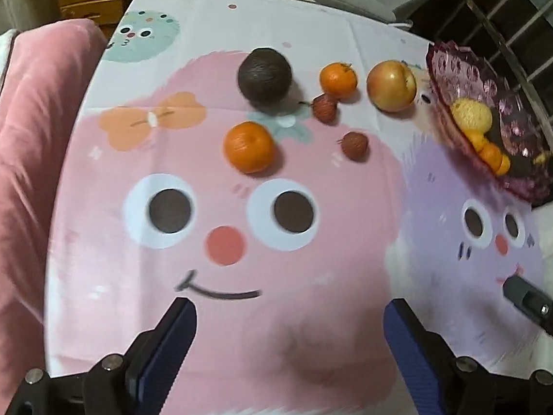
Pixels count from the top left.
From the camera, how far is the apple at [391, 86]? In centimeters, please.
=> Its depth is about 30 cm.
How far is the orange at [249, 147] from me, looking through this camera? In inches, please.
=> The camera is 10 in from the orange at [249, 147].
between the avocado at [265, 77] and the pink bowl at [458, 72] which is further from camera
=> The pink bowl, it's more distant.
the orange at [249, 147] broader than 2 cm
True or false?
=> True
